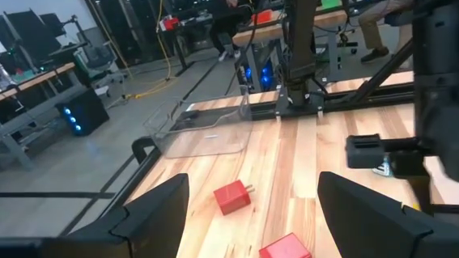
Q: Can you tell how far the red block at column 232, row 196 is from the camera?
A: Around 46.8 cm.
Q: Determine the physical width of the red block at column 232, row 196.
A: The red block at column 232, row 196: about 5.6 cm.
